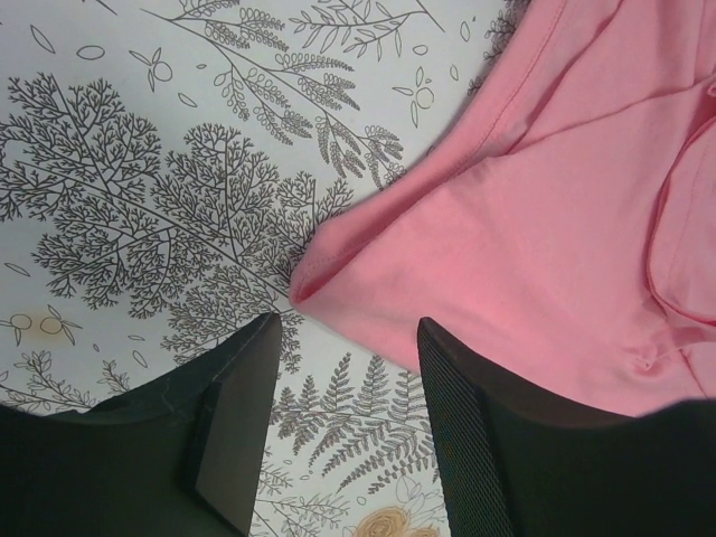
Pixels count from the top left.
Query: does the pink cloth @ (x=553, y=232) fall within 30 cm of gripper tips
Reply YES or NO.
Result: YES
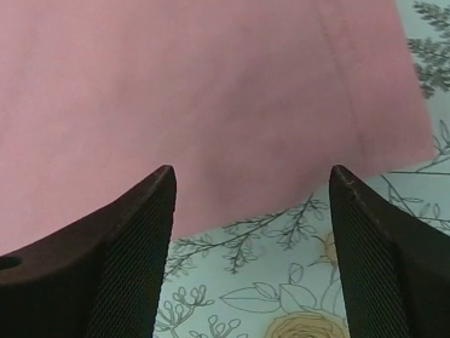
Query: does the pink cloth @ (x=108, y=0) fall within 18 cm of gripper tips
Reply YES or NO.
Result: YES
